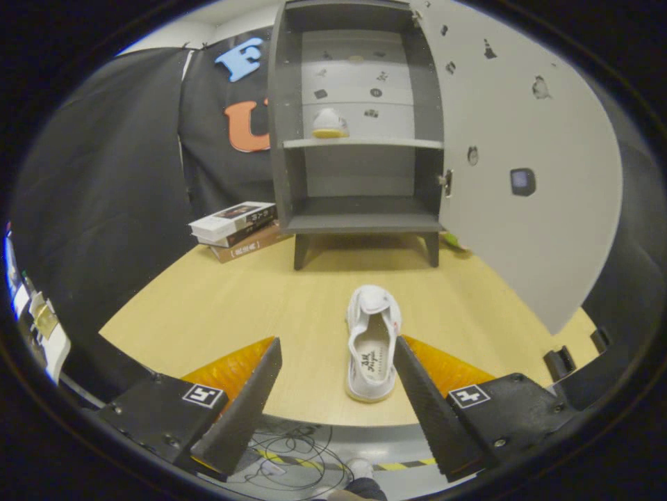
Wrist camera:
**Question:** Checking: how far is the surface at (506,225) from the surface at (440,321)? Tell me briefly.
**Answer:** Around 20.7 cm.

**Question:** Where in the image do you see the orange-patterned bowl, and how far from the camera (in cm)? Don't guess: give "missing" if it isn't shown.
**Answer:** missing

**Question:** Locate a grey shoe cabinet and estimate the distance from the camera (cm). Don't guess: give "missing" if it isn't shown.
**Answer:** (358,125), 58.8 cm

